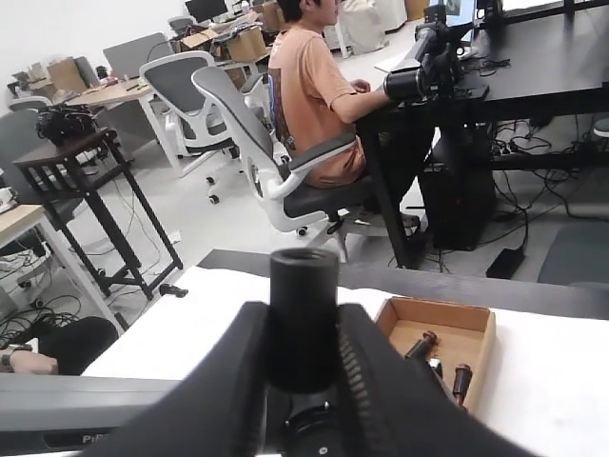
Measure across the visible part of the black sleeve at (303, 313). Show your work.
Actual span ≈ 3.6 cm
Endpoints: (303, 248), (303, 392)
Span in the image = 392 - 248 = 144 px
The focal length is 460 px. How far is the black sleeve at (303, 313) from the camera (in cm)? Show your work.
Depth = focal length * actual span / span in the image = 460 * 3.6 / 144 = 11.5 cm
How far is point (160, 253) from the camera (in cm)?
271.9
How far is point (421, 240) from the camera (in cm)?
194.8
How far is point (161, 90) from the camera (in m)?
2.772
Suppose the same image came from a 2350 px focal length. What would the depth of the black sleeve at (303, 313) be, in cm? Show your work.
Depth = focal length * actual span / span in the image = 2350 * 3.6 / 144 = 58.8 cm
